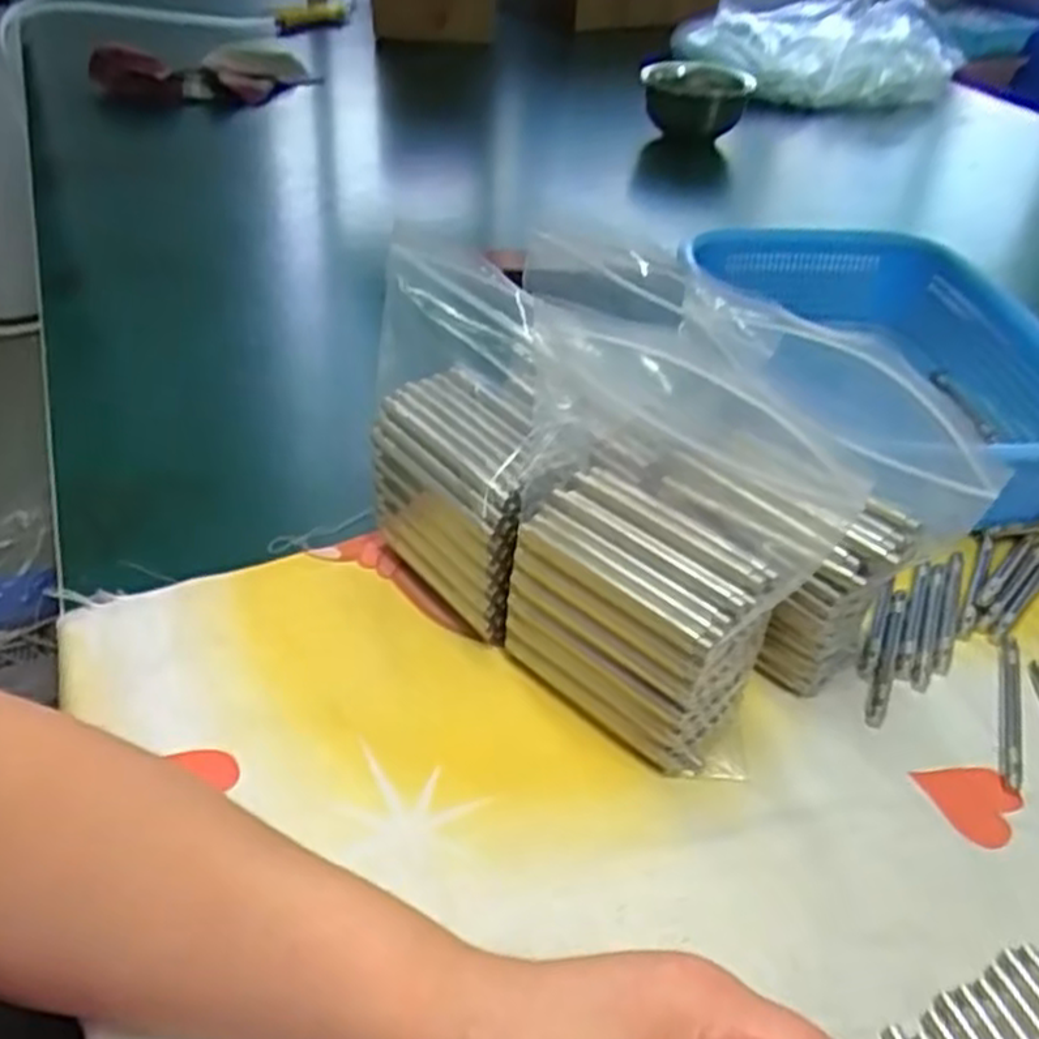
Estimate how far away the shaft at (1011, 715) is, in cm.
40.9
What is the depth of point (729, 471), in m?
0.337
